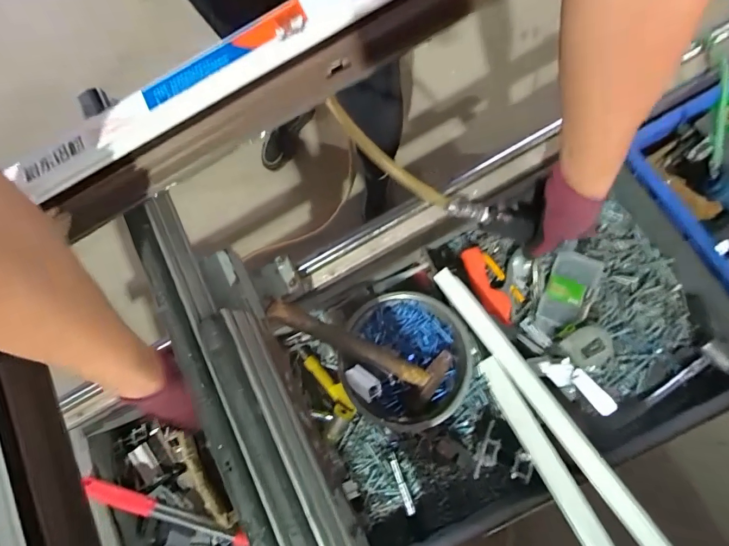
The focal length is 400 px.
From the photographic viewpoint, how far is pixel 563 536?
3.869ft

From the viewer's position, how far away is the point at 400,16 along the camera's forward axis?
38.6 centimetres

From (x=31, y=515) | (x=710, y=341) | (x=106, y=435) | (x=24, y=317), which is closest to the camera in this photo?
(x=24, y=317)

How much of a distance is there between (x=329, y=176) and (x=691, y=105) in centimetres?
93.6

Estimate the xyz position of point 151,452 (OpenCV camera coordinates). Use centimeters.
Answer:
(-36.2, 30.6, 67.3)

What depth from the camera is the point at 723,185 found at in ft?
1.683

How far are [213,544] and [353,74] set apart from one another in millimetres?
726

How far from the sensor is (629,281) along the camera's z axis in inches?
25.19

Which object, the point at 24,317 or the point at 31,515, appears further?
the point at 31,515

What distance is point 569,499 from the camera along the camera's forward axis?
53.3 centimetres

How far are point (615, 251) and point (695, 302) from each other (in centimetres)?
14.0

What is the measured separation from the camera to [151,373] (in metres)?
0.400

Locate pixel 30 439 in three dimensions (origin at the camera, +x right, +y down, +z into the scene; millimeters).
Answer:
(-310, 155, 367)

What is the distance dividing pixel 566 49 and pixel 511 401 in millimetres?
443

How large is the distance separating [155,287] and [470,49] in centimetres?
120.5

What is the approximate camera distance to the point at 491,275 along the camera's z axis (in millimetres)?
674

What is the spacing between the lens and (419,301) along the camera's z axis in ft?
2.113

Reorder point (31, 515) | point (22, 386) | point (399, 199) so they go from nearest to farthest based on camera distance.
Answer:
1. point (31, 515)
2. point (22, 386)
3. point (399, 199)

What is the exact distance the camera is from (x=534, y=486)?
606mm

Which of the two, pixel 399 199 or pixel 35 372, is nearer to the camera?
pixel 35 372

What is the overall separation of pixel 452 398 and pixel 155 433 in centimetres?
51.2

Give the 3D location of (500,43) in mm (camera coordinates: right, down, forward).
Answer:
(405, -686, 1182)
